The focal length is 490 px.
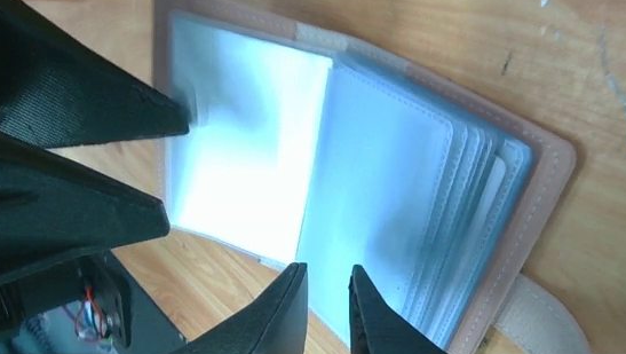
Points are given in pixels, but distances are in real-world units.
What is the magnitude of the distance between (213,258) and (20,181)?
0.167 metres

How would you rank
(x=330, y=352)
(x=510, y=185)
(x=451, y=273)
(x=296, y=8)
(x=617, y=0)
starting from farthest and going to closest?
1. (x=330, y=352)
2. (x=296, y=8)
3. (x=451, y=273)
4. (x=510, y=185)
5. (x=617, y=0)

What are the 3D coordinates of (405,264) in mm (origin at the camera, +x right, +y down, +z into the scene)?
(30, 28, 157)

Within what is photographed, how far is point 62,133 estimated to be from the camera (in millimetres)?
189

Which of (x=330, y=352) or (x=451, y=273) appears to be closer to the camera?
(x=451, y=273)

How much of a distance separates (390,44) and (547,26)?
0.167 ft

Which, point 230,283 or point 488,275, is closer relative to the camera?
point 488,275

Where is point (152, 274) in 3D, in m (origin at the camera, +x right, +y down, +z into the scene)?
(-0.119, 0.073, 0.371)

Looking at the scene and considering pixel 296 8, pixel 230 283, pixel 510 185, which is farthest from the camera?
pixel 230 283

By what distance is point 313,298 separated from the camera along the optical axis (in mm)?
198

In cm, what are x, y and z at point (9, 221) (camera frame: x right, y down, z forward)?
(-8.3, 1.2, 13.9)

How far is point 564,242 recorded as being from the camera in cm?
12.7

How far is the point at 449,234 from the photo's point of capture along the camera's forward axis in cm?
14.2

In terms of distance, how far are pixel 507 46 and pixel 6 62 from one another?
15.9cm

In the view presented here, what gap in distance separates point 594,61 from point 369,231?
3.34 inches

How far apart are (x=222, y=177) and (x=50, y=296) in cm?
34.2

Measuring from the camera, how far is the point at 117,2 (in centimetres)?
31.0

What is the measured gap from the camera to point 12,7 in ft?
0.545

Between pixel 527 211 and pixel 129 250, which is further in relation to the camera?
pixel 129 250

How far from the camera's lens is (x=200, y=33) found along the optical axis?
17.8 centimetres

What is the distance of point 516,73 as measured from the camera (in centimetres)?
12.8

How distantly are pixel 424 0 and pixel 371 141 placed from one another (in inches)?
1.74

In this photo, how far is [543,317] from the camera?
0.444 ft
